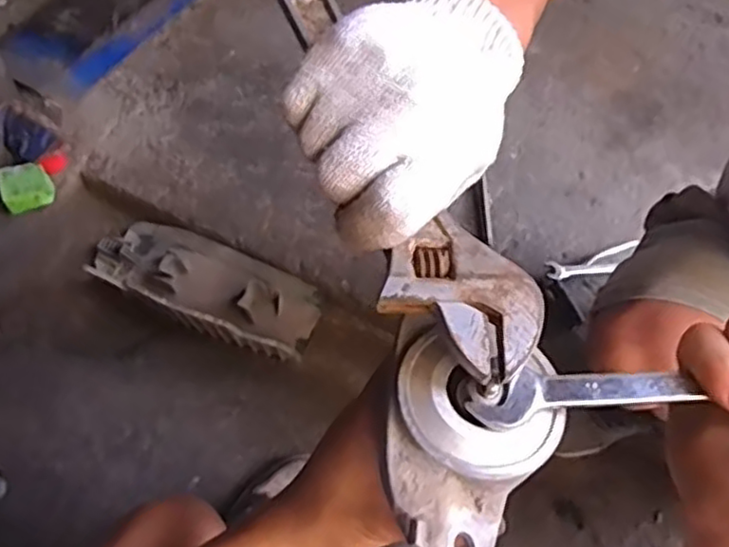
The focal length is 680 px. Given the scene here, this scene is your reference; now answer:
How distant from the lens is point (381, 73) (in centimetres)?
29.5

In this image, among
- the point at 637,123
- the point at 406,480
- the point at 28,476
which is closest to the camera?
the point at 406,480

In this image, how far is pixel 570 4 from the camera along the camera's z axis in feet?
5.856

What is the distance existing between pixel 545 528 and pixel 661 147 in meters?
0.887

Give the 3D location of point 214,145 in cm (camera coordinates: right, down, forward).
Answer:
(-30.7, -25.9, 136.1)

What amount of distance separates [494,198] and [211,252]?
56.9 cm

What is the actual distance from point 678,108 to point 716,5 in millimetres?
410

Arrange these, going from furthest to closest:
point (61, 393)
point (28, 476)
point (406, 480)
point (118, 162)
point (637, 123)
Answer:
point (637, 123)
point (118, 162)
point (61, 393)
point (28, 476)
point (406, 480)

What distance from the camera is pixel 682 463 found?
0.301 metres

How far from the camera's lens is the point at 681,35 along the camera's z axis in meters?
1.750

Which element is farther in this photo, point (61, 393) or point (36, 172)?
point (36, 172)

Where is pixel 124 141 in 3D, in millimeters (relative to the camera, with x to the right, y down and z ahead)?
(-495, -273, 1365)

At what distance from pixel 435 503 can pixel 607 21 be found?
5.694 feet

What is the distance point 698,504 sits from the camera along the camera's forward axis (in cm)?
29.3

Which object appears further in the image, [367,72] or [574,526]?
[574,526]

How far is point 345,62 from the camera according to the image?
0.992 ft

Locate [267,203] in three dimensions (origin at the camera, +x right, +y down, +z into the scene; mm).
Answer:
(-187, -132, 1282)

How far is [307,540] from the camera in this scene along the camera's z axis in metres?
0.359

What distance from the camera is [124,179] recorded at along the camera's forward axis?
129.7 cm

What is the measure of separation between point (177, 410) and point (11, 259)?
470mm

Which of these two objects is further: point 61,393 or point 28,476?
point 61,393

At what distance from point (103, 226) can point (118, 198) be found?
0.199 feet

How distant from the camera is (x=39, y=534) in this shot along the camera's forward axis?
85.3cm
